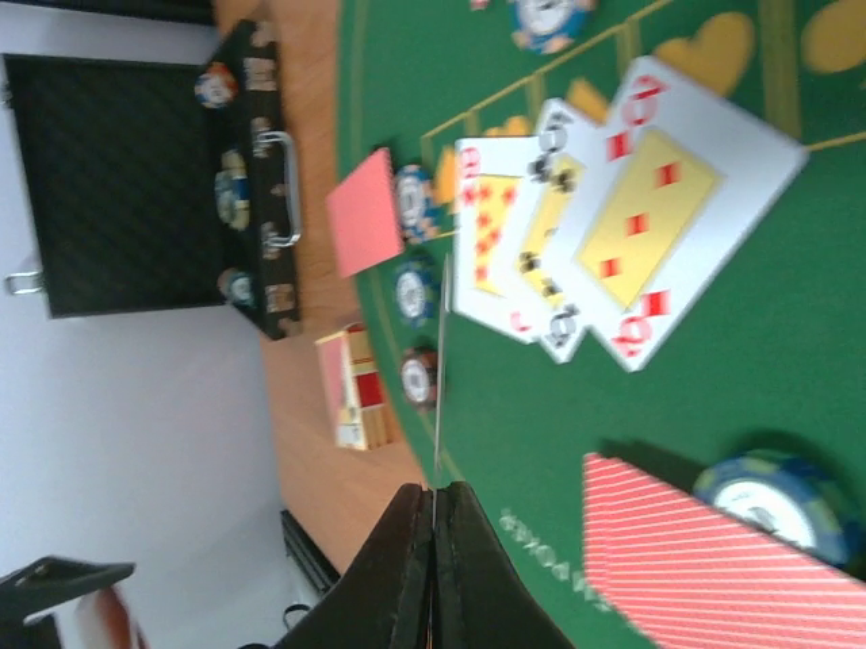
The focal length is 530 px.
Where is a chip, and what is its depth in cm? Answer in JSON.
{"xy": [420, 210], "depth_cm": 29.2}
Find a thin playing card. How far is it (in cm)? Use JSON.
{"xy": [701, 580], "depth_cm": 17.0}
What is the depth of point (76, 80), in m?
0.593
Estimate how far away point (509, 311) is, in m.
0.247
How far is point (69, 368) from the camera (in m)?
0.663
